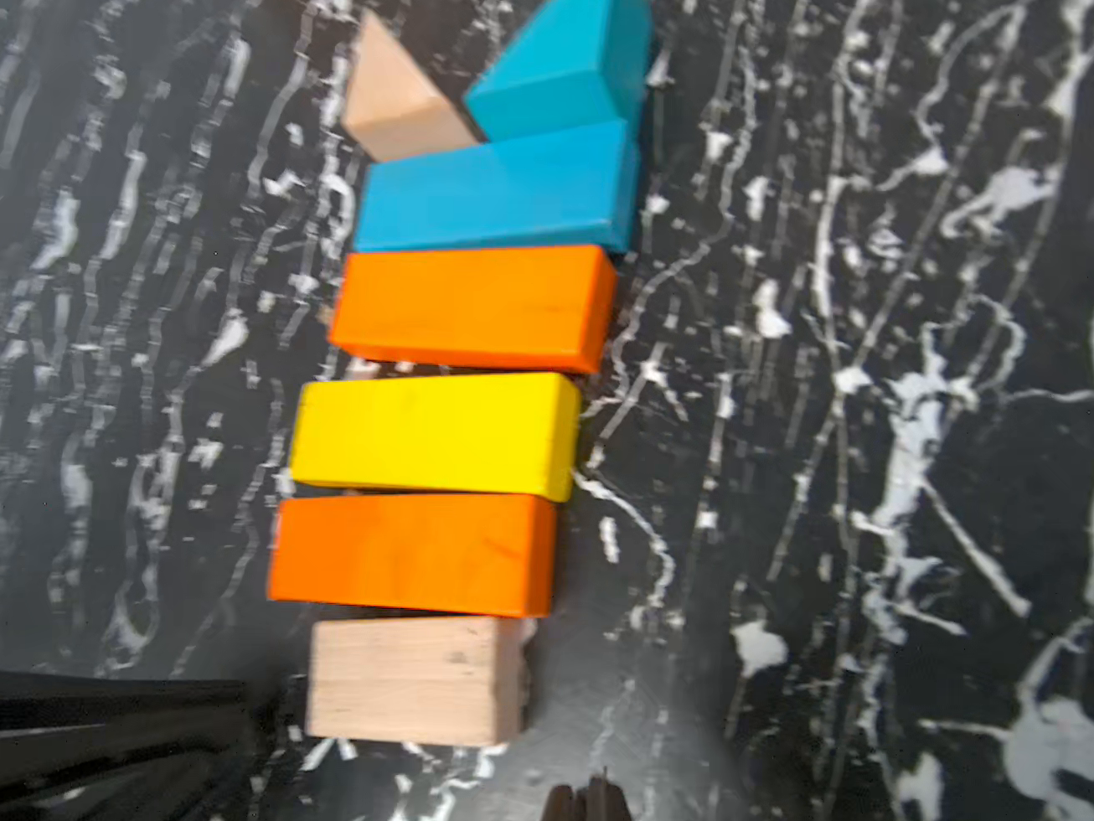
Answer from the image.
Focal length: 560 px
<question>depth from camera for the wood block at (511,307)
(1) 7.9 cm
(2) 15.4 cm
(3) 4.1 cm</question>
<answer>(2) 15.4 cm</answer>
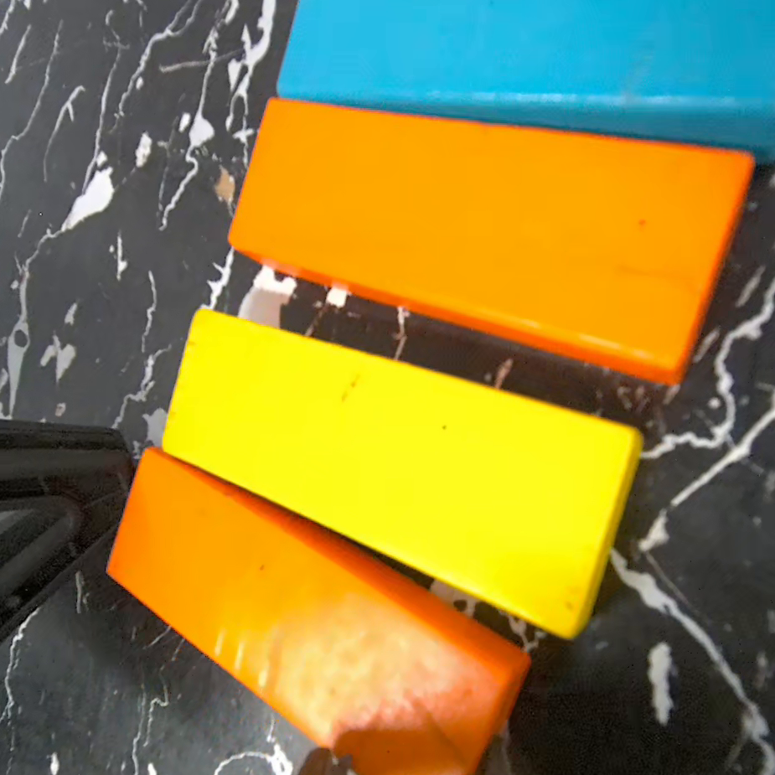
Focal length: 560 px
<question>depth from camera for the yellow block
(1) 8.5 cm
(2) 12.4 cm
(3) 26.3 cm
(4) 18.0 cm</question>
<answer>(1) 8.5 cm</answer>
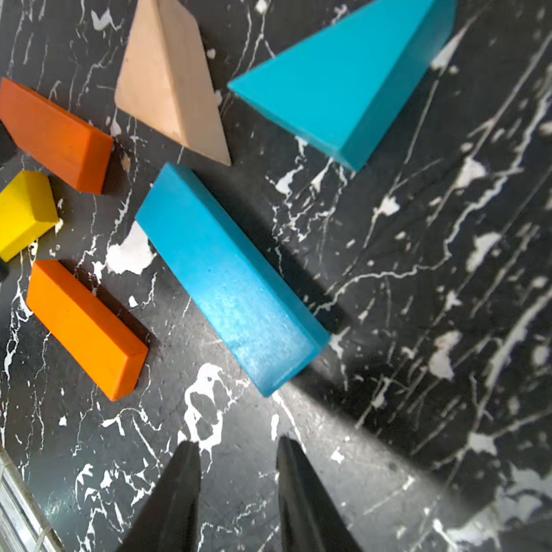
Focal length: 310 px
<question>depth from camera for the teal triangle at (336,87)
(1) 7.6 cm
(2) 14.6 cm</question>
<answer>(1) 7.6 cm</answer>
